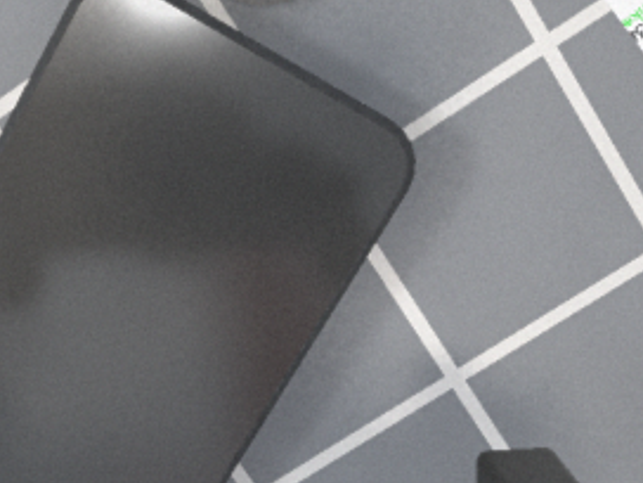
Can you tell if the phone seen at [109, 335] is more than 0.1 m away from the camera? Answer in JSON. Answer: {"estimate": true}
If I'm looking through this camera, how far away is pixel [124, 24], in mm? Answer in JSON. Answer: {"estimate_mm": 199}
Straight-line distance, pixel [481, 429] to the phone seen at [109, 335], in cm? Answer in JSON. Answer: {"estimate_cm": 8.0}
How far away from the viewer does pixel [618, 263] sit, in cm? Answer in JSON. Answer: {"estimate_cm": 23.1}
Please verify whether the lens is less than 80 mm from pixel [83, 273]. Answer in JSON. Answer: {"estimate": false}
